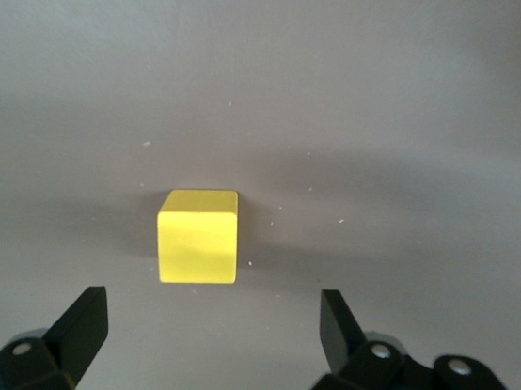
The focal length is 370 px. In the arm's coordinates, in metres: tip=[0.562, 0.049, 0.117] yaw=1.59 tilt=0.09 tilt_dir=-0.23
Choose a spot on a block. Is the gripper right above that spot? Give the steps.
Block: pixel (199, 237)
Spot straight below the gripper: (225, 236)
Error right in the image ≈ -0.017 m
Error up in the image ≈ -0.001 m
Image right, in the arm's axes = (cos(yaw), sin(yaw)) = (cos(1.59), sin(1.59)) = (-0.019, 1.000)
Image up, in the arm's axes = (-sin(yaw), cos(yaw)) = (-1.000, -0.019)
Move = error right × image right + error up × image up = -0.017 × (-0.019, 1.000) + (-0.001) × (-1.000, -0.019) = (0.001, -0.017) m
Target = tip + move = (0.562, 0.049) + (0.001, -0.017) = (0.563, 0.032) m
Distance to move = √(0.001² + (-0.017)²) = 0.017 m
Lined up (within 0.02 m)? 0.017 < 0.02, so yes
